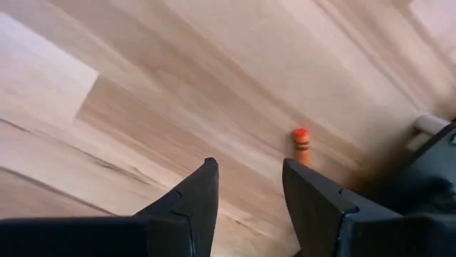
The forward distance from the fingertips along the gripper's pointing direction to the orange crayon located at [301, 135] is 45 millimetres.
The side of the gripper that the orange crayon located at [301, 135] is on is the right.
